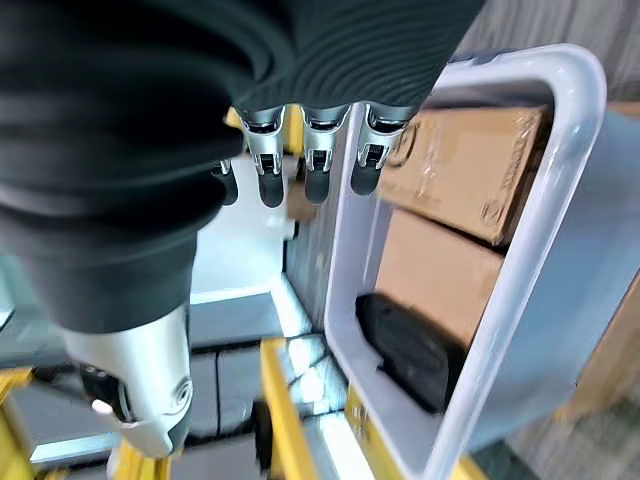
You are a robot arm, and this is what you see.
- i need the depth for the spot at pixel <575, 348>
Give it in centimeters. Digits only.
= 41.6
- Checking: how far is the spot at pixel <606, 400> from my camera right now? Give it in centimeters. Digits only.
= 55.9
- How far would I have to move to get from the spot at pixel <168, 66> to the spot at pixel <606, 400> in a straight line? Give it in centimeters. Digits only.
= 81.2
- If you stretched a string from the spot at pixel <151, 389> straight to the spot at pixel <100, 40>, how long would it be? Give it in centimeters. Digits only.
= 6.9
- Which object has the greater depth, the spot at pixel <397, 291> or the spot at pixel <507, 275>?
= spot at pixel <397, 291>
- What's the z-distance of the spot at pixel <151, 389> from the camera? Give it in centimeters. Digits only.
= 7.5
